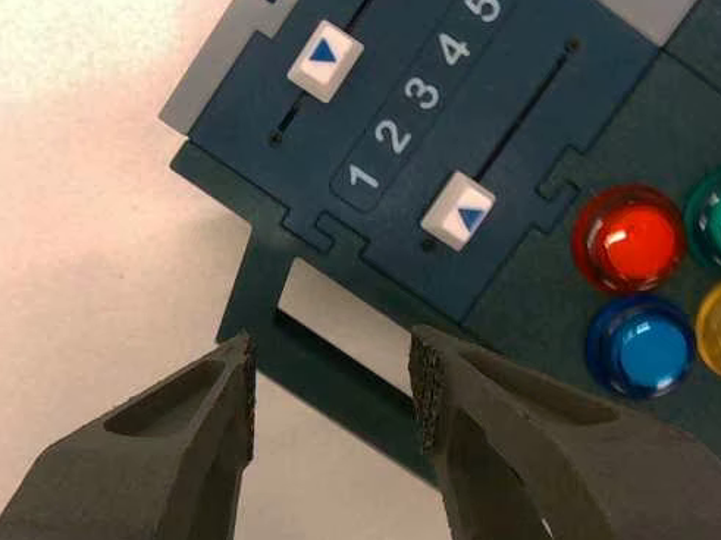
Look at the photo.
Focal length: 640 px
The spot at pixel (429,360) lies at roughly 0.127m from the camera.
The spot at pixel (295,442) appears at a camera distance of 0.257m.
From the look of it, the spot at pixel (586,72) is 0.196m from the camera.
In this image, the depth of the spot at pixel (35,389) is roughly 0.248m.
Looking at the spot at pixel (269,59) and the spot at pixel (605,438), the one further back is the spot at pixel (269,59).
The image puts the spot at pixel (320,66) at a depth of 0.187m.
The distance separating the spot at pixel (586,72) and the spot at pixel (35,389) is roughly 0.232m.
